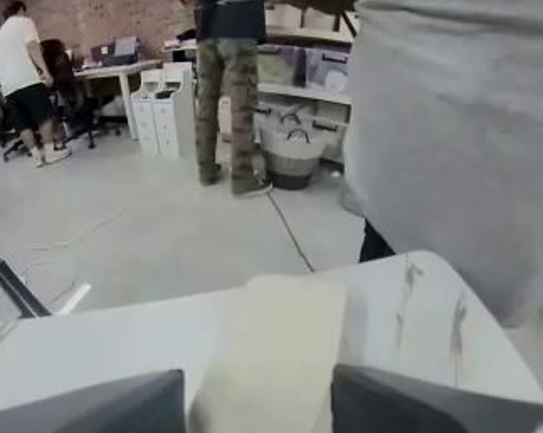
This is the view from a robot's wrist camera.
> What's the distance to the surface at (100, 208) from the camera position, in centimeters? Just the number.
148.4
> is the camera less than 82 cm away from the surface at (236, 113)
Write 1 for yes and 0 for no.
0
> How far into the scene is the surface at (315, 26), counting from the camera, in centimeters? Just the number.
174.8
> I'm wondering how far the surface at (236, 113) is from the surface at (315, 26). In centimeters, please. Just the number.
112.2
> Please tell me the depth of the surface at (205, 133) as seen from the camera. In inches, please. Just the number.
61.1
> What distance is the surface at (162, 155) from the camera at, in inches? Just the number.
83.9
